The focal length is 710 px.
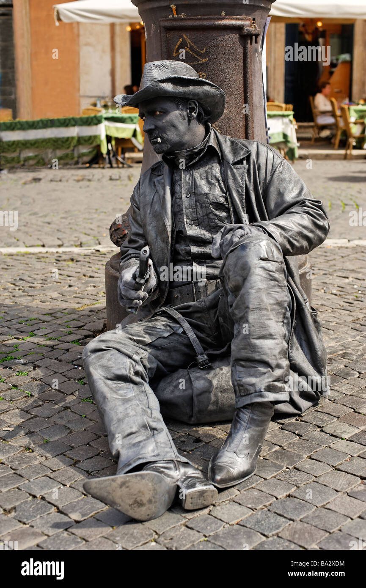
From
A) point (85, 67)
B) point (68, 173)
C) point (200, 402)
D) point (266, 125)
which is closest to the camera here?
point (200, 402)

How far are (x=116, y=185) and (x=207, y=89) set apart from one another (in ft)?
27.9

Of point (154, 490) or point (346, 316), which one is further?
point (346, 316)

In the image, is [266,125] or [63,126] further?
[63,126]

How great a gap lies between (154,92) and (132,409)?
59.6 inches

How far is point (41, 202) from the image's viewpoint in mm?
10602

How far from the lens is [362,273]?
6672mm

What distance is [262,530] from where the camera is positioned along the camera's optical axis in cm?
266

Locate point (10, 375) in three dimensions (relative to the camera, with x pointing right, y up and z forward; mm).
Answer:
(-1041, -495, 4305)

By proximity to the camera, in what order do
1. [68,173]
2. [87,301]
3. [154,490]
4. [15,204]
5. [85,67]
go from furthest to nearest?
[85,67] → [68,173] → [15,204] → [87,301] → [154,490]

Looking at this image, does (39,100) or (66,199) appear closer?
(66,199)

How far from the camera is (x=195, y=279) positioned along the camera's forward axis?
3.72 metres

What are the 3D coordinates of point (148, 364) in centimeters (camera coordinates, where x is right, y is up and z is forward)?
(-17, -34, 345)

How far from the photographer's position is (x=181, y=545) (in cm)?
257

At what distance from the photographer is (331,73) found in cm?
2112

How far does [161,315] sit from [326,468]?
114 cm

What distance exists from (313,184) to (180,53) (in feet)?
24.7

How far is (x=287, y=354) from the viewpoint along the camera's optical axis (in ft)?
10.4

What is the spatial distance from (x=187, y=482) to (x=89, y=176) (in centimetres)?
1095

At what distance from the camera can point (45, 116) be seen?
1906 cm

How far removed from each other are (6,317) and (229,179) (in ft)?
8.43

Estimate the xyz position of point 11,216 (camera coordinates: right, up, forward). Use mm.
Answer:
(-2309, 1040, 9594)

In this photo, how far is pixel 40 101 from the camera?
1908 centimetres
